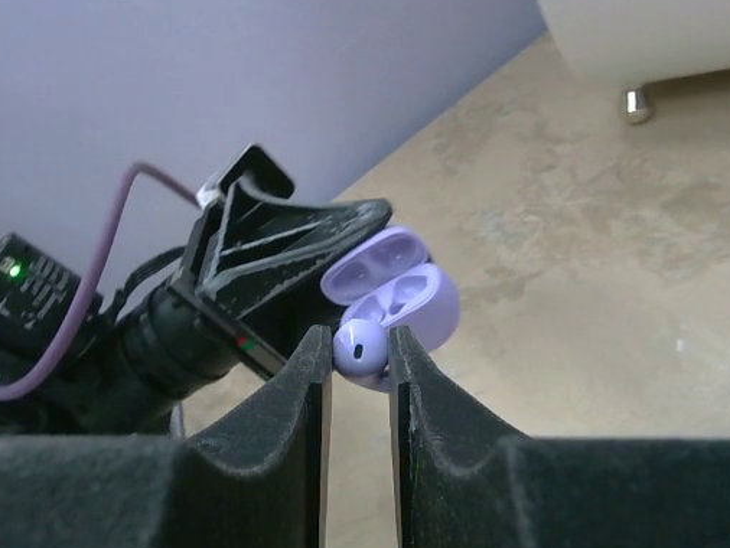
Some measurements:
Question: How far does the camera sit from the open case at pixel (391, 290)? (in mm)
Answer: about 224 millimetres

Question: Is the held lilac earbud at pixel (359, 345) less than 300 millimetres out from the lens? True or false?
Answer: true

Question: how much behind the point at (411, 416) is the point at (342, 403)
(in mm)
Answer: about 382 millimetres

Question: Can you tell how far the point at (434, 150) is from the camera? (in mm)
Answer: about 640 millimetres

Question: Figure out whether the point at (84, 193) or the point at (665, 426) is nearer the camera.
Answer: the point at (665, 426)

